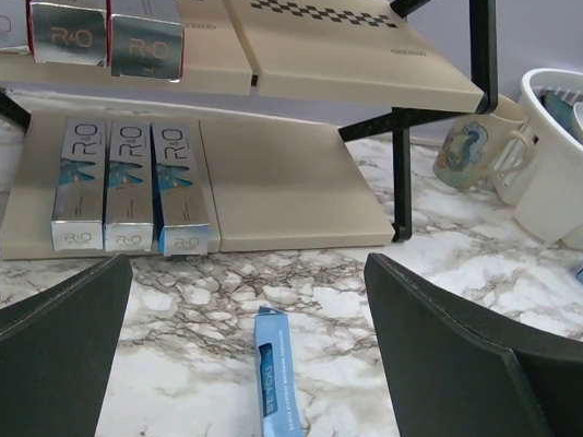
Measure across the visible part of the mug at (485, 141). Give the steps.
Real size ≈ 13.1 cm
Opposite edges: (435, 158), (519, 130)
Size in the image = √((519 − 435)² + (158 − 130)²) = 89 px
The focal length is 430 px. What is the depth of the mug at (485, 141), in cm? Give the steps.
Depth = focal length × real size ÷ size in the image = 430 × 13.1 ÷ 89 = 63.3 cm
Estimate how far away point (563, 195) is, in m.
0.589
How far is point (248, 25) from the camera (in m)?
0.423
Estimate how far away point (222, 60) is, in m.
0.353
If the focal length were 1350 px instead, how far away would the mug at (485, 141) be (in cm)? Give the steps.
Depth = focal length × real size ÷ size in the image = 1350 × 13.1 ÷ 89 = 198.7 cm
